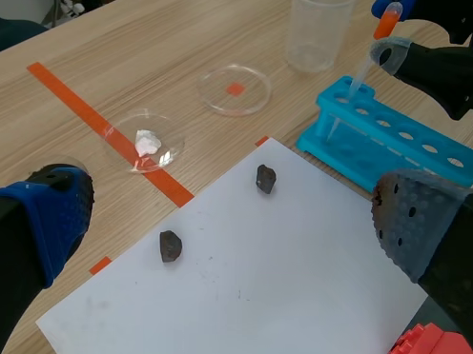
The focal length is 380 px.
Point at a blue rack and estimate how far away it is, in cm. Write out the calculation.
Pixel: (373, 131)
Opposite edges: (367, 190), (410, 118)
Apparent size = √((410 - 367)² + (190 - 118)²) = 84 px
Real size ≈ 7.6 cm
Depth = focal length · real size / apparent size = 380 · 7.6 / 84 = 34.4 cm
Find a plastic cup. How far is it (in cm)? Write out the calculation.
Pixel: (320, 40)
Opposite edges: (290, 19), (346, 27)
Apparent size = √((346 - 290)² + (27 - 19)²) = 57 px
Real size ≈ 6.6 cm
Depth = focal length · real size / apparent size = 380 · 6.6 / 57 = 44.0 cm
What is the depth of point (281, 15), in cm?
58.4
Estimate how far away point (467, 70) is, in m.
0.228
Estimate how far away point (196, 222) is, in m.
0.358
